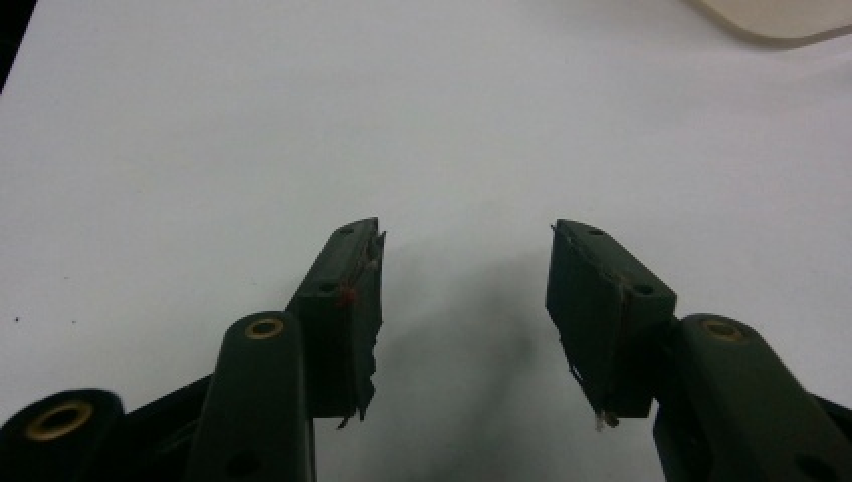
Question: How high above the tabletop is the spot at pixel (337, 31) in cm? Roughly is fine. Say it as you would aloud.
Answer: zero centimetres

